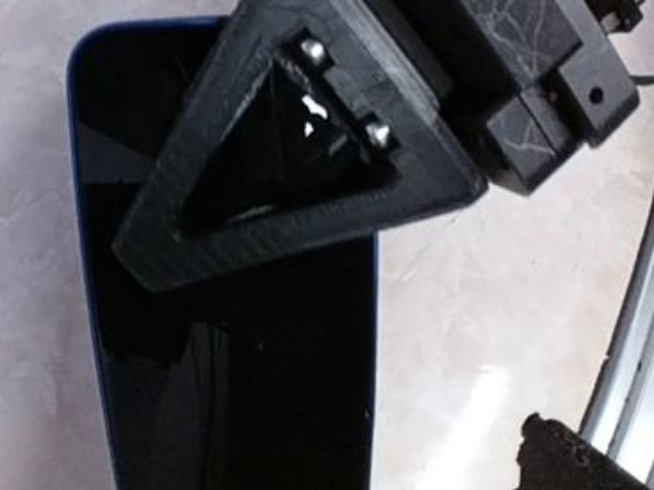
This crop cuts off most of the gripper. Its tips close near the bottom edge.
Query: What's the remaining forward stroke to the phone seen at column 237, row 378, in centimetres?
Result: 5.1 centimetres from the fingertips.
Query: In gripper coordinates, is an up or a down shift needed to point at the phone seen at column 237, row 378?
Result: The gripper should go down.
